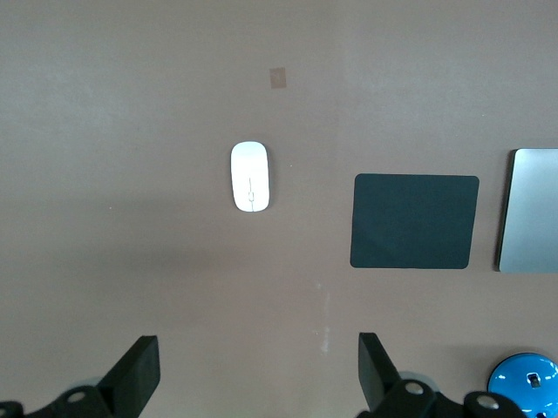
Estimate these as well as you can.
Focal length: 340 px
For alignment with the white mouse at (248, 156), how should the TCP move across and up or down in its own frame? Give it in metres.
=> left by 0.041m; up by 0.118m
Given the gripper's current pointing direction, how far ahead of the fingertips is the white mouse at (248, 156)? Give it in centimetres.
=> 37.4cm
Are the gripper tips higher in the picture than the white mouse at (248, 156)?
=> no
